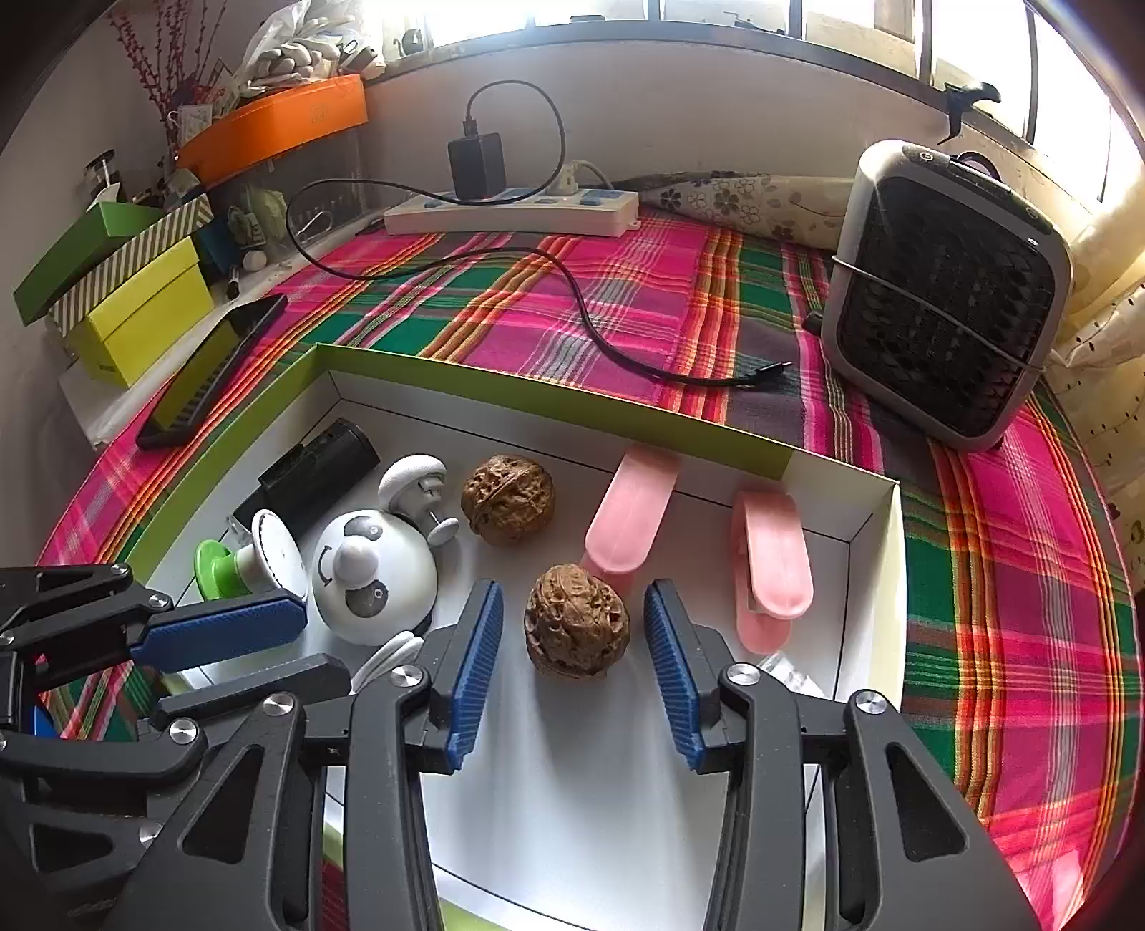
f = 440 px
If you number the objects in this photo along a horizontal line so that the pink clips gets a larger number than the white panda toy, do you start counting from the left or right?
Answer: left
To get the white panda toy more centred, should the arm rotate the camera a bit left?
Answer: yes
